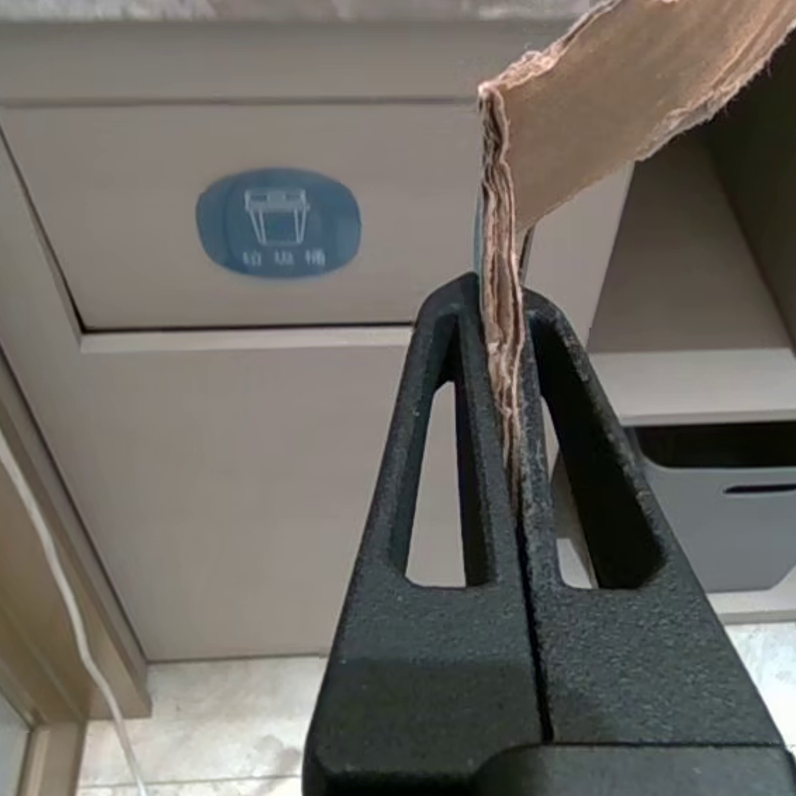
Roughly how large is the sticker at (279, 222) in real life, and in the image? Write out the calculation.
Physical size ≈ 9.9 cm
Endpoints: (197, 222), (360, 222)
Size in the image = 360 − 197 = 163 px
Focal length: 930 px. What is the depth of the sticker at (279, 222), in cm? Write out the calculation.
Distance from the camera = focal length × physical size ÷ size in the image = 930 × 9.9 ÷ 163 = 56.5 cm
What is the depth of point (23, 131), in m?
0.487
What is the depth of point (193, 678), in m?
1.058
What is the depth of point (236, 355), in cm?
64.2
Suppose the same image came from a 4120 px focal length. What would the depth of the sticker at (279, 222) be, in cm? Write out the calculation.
Distance from the camera = focal length × physical size ÷ size in the image = 4120 × 9.9 ÷ 163 = 250.2 cm
